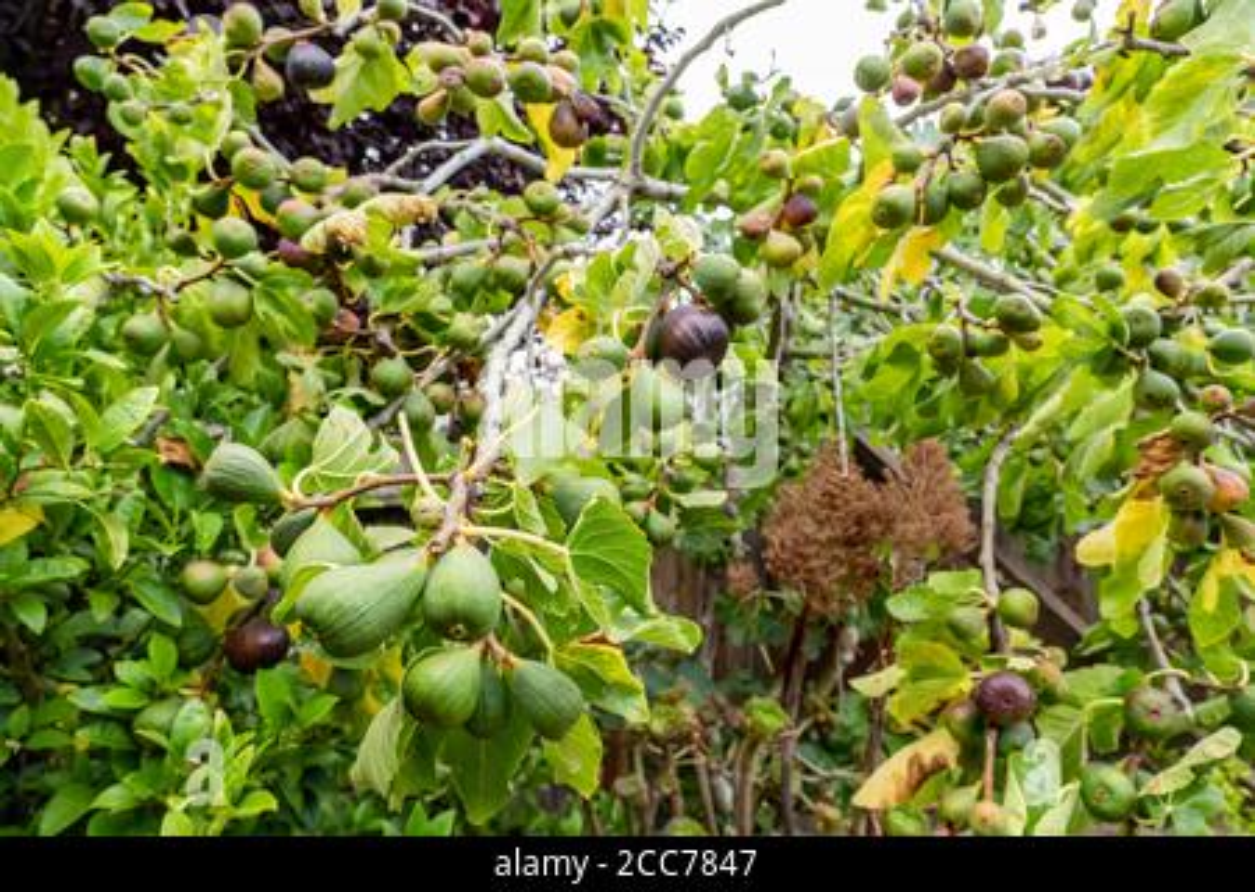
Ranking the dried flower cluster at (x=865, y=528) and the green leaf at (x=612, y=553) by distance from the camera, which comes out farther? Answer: The dried flower cluster.
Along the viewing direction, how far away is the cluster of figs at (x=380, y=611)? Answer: 81.7 centimetres.
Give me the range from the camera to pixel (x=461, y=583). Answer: 80.6 centimetres.
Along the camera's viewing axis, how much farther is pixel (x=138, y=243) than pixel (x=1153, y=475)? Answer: 41.0 centimetres.
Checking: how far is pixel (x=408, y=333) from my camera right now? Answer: 134.6 centimetres.
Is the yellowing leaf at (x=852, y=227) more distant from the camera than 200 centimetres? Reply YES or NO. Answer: NO.
